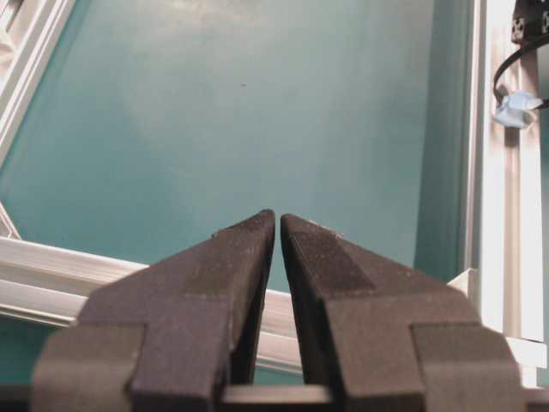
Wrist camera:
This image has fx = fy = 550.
Query: How far is pixel <464, 243> from where the picture was taken in millimetres? Answer in JSON.
Result: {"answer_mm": 266}
Query: How far is pixel <92, 213> from where the picture was taken in millimetres? Answer in JSON.
Result: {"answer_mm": 271}
Query: How far is pixel <491, 312> from where the picture was taken in millimetres? Answer in JSON.
Result: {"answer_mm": 235}
Query: How far is pixel <224, 201> from where the picture was taken in millimetres? Answer in JSON.
Result: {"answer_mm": 279}
Query: How far is pixel <467, 85> from where the picture was taken in millimetres? Answer in JSON.
Result: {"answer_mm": 314}
